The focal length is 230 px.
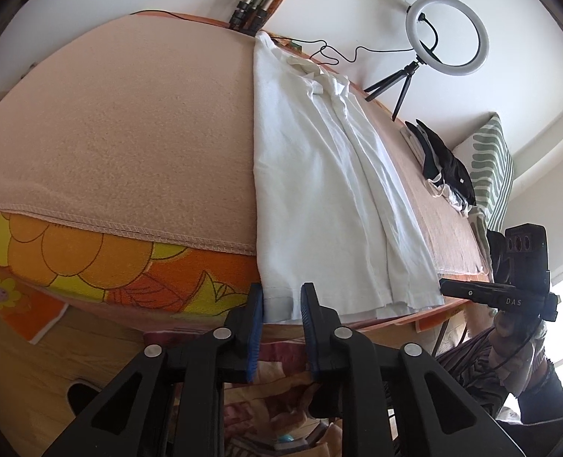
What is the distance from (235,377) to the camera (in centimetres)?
6.4

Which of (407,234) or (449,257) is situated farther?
(449,257)

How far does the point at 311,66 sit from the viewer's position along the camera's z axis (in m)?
0.333

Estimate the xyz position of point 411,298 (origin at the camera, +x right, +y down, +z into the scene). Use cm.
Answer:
(12.9, 6.9, 19.3)

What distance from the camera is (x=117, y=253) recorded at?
0.101 m

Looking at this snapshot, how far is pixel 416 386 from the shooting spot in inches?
1.83

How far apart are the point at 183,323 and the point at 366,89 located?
78.2 centimetres

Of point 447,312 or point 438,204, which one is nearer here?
point 438,204

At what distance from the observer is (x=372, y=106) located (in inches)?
20.64

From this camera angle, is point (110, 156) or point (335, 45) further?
point (335, 45)

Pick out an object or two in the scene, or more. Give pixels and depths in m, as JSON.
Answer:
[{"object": "bed", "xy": [119, 132], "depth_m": 0.131}, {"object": "white shirt", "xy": [316, 177], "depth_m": 0.197}]

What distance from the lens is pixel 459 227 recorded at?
18.62 inches

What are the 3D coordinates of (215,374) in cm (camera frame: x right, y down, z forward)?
(-2.0, 4.5, 5.8)

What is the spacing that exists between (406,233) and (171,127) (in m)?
0.268

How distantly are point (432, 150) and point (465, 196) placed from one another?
0.617ft

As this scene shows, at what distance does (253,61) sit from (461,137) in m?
1.004

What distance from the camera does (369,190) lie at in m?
0.245

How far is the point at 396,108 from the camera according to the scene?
0.559 m
